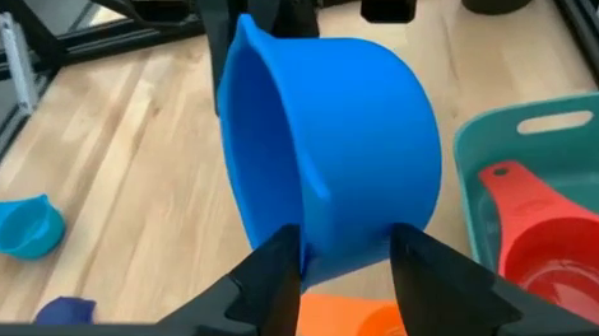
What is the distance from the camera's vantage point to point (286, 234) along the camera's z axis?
0.10 meters

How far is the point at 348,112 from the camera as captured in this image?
106 mm

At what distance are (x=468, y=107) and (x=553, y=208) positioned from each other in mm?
161

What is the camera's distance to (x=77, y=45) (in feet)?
2.27

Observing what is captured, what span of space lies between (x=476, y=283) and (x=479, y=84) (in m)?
0.38

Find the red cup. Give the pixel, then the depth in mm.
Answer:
[565, 251], 264 mm

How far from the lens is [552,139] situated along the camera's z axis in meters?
0.29

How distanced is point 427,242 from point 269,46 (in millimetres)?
65

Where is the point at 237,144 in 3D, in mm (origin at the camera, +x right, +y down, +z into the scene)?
(-25, -9, 167)

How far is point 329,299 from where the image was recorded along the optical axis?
11.77 inches

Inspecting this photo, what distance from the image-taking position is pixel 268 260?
0.08m

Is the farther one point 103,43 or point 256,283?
point 103,43

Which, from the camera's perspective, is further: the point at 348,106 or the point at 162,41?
the point at 162,41

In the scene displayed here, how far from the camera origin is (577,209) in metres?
0.25

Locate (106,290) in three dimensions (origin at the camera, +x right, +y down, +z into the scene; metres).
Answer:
(-0.183, 0.116, 0.389)

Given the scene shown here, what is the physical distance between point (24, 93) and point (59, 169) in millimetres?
192

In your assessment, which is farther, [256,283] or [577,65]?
[577,65]

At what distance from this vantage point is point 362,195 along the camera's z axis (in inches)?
4.13
